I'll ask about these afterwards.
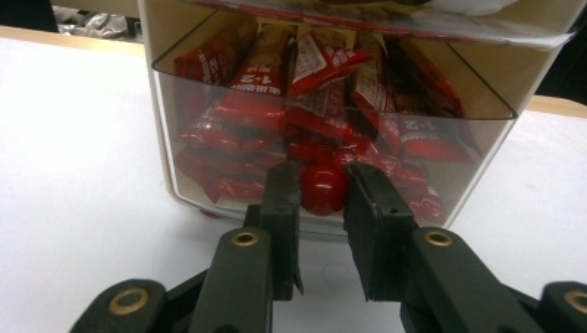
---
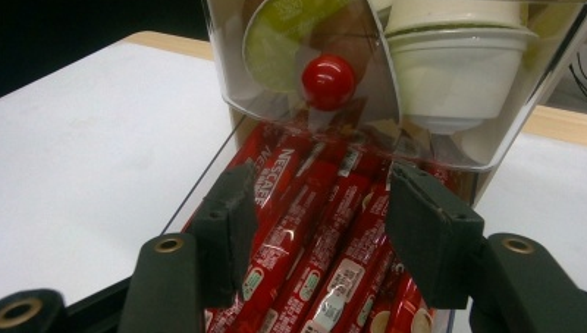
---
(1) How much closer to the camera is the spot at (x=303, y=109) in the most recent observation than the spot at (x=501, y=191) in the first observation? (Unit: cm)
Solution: 6.7 centimeters
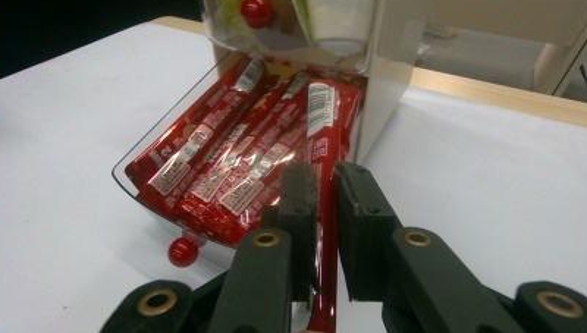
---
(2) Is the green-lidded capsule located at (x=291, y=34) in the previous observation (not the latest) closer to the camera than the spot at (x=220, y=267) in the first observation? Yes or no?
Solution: No
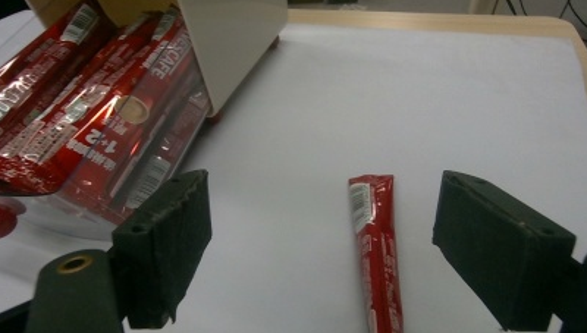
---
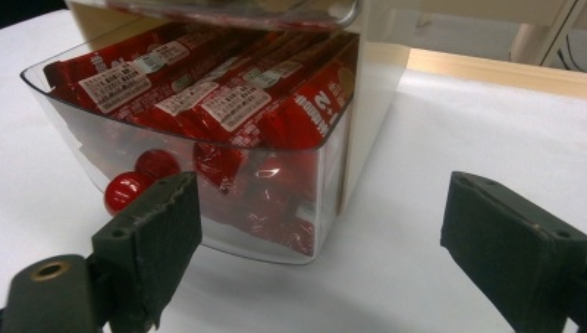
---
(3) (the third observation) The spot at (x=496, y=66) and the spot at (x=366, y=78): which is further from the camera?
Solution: The spot at (x=496, y=66)
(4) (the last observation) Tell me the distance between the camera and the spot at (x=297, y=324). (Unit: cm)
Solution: ~13.1 centimeters
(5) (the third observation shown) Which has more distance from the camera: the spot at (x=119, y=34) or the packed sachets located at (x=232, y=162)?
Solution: The spot at (x=119, y=34)
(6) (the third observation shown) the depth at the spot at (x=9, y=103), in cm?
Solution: ~37.4 centimeters
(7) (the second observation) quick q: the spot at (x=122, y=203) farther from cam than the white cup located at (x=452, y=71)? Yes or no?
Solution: Yes
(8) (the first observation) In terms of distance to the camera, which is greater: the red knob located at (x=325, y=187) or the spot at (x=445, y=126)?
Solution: The spot at (x=445, y=126)
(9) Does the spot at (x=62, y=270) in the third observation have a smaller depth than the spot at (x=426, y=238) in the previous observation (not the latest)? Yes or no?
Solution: No
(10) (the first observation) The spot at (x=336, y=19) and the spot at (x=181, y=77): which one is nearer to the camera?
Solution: The spot at (x=336, y=19)
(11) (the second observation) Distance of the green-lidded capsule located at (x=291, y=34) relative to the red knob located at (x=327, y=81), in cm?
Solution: ~3.7 centimeters
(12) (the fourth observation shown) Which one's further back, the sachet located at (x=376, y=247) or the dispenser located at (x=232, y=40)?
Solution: The dispenser
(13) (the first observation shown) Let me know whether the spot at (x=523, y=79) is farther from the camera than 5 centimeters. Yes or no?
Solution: Yes
